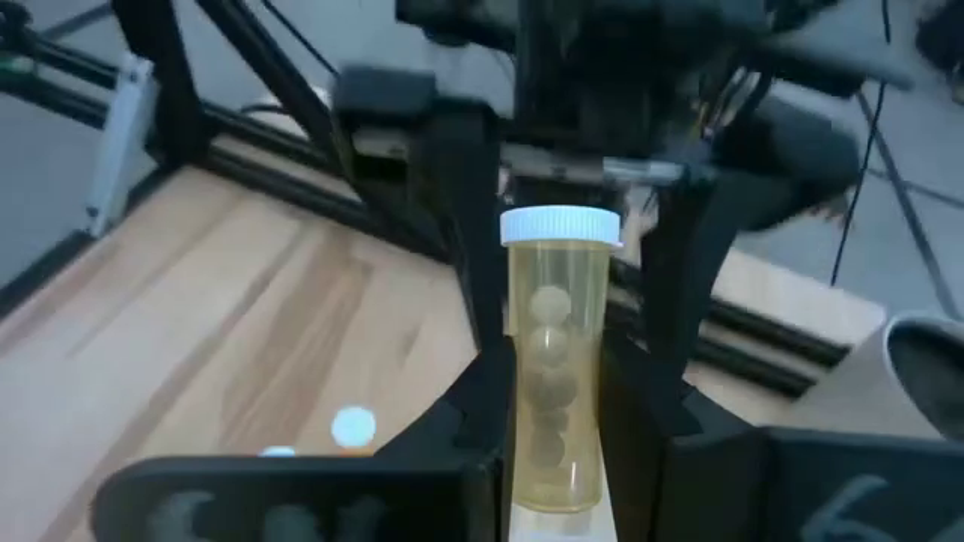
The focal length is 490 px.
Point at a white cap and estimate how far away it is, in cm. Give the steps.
Location: (353, 426)
Edges: (332, 427), (375, 427)
Apparent span = 375 - 332 = 43 px
Physical span: about 2.6 cm
Distance = focal length * physical span / apparent span = 490 * 2.6 / 43 = 29.6 cm
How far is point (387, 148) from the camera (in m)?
0.17
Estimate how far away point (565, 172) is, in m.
0.17
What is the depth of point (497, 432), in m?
0.07
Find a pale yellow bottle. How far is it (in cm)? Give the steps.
Location: (561, 238)
Edges: (560, 207), (560, 512)
Apparent span = 512 - 207 = 305 px
Physical span: about 5.8 cm
Distance = focal length * physical span / apparent span = 490 * 5.8 / 305 = 9.3 cm
